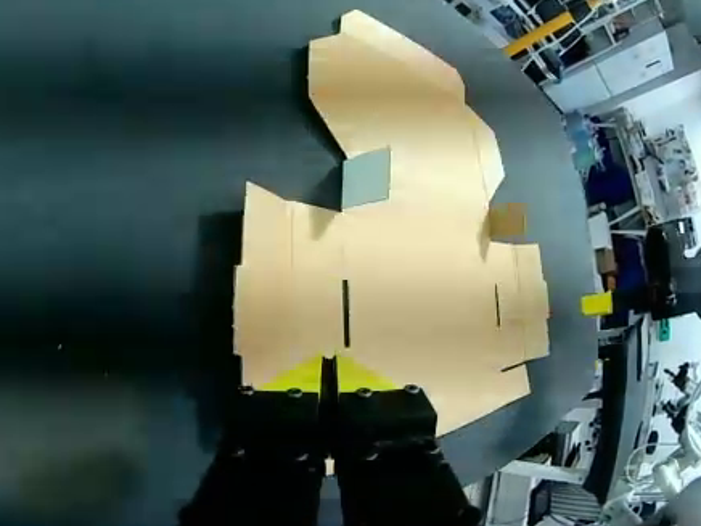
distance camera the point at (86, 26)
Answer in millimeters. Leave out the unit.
133
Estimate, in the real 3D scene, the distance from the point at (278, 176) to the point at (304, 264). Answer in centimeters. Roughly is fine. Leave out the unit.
6
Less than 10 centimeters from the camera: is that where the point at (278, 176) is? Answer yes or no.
no
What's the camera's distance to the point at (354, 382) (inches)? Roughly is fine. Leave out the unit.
4
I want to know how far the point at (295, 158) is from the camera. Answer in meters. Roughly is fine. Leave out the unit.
0.22
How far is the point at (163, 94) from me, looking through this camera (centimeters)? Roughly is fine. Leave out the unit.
17
